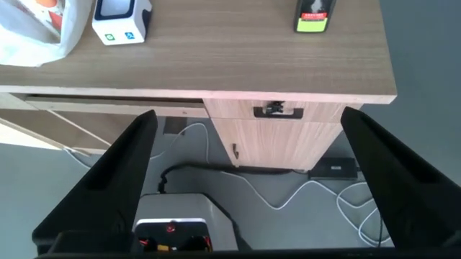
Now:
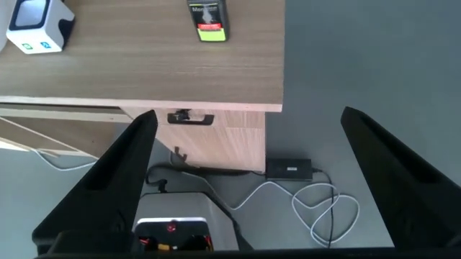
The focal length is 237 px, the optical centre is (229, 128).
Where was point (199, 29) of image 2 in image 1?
[301, 19]
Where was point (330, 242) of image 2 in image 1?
[380, 243]
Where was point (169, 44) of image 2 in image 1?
[261, 35]
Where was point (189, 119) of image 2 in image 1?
[282, 112]
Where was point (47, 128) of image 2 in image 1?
[93, 125]
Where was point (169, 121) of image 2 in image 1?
[255, 115]
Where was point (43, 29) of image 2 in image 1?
[132, 19]
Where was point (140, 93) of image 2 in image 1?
[238, 85]
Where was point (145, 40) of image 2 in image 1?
[233, 31]
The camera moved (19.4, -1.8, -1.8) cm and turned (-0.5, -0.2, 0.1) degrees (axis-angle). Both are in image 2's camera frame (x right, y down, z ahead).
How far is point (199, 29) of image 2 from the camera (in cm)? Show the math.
Same point in image 1: (301, 19)
Lens distortion: small
Corrected for the turn = (301, 19) rotated by (0.5, 0.2, -0.1) degrees = (302, 16)
Shift in x = 302 - 199 = 103 px
Pixels from centre = 302 - 229 = 73 px
Depth = (focal length * move right - pixels from centre * move ahead) / shift = (237 * 19.4 - 73 * (-1.8)) / 103 = (4597.8 - (-131.4)) / 103 = 4729.2 / 103 = 45.9 cm
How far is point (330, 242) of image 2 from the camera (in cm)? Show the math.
Same point in image 1: (380, 243)
Lens distortion: small
Corrected for the turn = (380, 243) rotated by (0.5, 0.2, -0.1) degrees = (381, 240)
Shift in x = 381 - 330 = 51 px
Pixels from centre = 381 - 229 = 152 px
Depth = (focal length * move right - pixels from centre * move ahead) / shift = (237 * 19.4 - 152 * (-1.8)) / 51 = (4597.8 - (-273.6)) / 51 = 4871.4 / 51 = 95.5 cm
